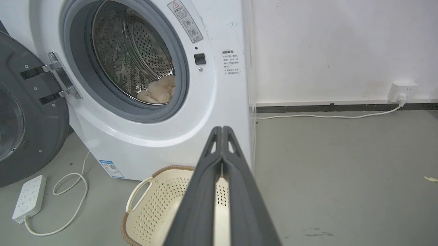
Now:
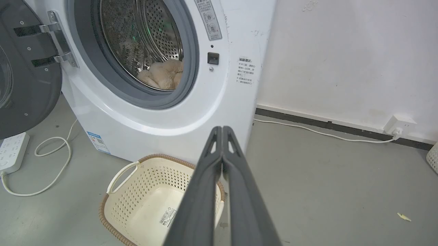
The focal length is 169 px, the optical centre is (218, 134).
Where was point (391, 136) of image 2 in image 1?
[397, 104]
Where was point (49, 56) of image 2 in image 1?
[54, 92]
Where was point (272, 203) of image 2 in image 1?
[292, 194]
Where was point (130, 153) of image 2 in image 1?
[143, 172]
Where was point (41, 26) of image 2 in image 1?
[43, 67]
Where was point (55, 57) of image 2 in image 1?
[60, 92]
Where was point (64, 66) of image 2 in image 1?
[68, 100]
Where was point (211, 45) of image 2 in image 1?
[195, 47]
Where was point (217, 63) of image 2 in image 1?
[204, 62]
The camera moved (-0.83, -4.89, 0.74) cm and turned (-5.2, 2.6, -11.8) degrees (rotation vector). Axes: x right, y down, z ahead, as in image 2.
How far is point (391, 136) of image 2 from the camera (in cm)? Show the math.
Same point in image 1: (397, 104)
Lens distortion: too large to triangulate
Depth by eye: about 80.5 cm
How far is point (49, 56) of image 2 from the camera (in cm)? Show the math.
Same point in image 1: (54, 92)
Lens distortion: too large to triangulate
Depth by eye: about 41.7 cm
